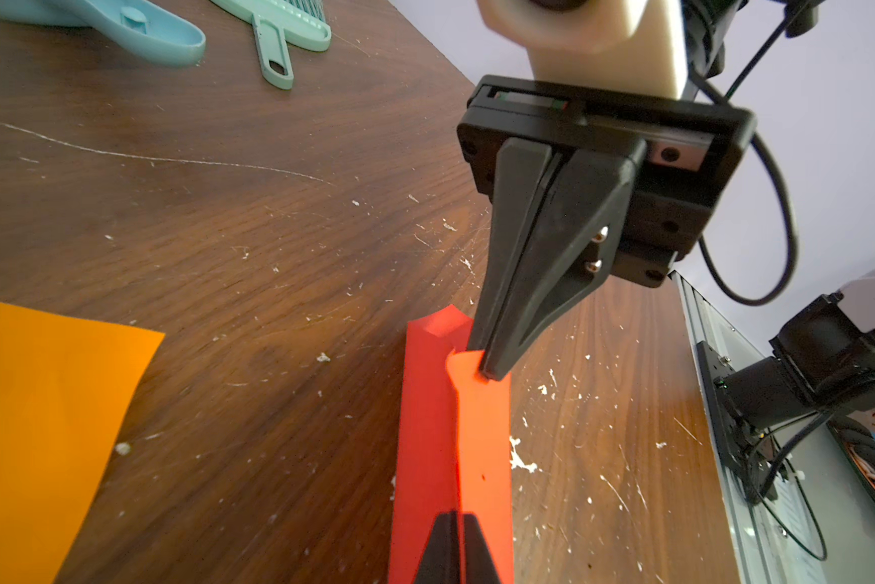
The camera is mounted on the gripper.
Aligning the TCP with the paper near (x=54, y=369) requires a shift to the left.
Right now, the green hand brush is 392 mm from the gripper tips.
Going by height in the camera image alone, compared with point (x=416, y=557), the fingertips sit higher.
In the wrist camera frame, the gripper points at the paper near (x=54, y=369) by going up.
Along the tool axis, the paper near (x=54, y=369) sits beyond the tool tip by 29 mm.
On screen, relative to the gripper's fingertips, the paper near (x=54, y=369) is higher.
